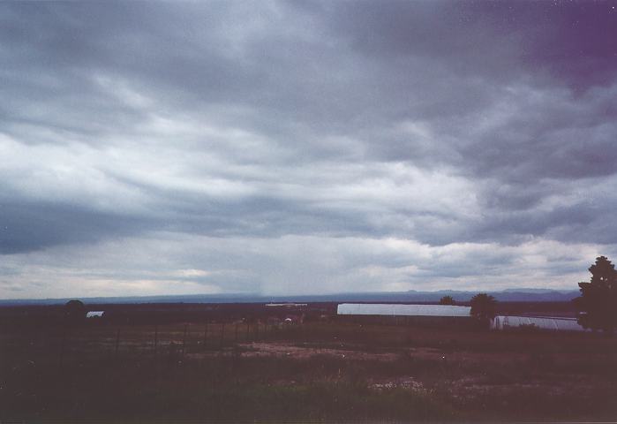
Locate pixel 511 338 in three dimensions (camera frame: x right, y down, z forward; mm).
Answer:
(23254, 14509, 52156)

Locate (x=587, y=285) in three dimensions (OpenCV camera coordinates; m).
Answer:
(28.41, 7.51, 46.38)

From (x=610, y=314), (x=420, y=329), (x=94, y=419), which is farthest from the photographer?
(x=420, y=329)

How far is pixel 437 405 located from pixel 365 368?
10096 millimetres

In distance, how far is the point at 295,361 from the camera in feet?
87.1

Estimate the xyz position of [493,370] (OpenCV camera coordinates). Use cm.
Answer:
(1115, 953, 2739)

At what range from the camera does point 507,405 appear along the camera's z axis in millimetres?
18047

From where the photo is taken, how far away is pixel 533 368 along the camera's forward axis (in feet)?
95.4

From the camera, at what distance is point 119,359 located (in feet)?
81.6

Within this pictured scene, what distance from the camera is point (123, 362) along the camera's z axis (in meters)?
23.4

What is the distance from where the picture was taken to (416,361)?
95.0 ft

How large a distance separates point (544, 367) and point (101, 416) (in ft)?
88.3

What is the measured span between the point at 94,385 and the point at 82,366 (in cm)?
537

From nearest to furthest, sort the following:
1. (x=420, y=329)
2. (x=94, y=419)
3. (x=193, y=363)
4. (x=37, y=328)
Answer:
1. (x=94, y=419)
2. (x=193, y=363)
3. (x=37, y=328)
4. (x=420, y=329)

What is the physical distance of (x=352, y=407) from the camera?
51.9 feet

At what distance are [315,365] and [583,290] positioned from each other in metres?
34.4

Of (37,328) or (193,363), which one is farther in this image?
(37,328)

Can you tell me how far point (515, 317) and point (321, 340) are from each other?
135 feet

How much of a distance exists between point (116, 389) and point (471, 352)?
2996 centimetres

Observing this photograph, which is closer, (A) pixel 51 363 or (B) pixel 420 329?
(A) pixel 51 363

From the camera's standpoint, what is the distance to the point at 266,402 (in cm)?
1616

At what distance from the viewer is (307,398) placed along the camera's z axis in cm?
1678

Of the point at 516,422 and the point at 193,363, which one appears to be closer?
the point at 516,422
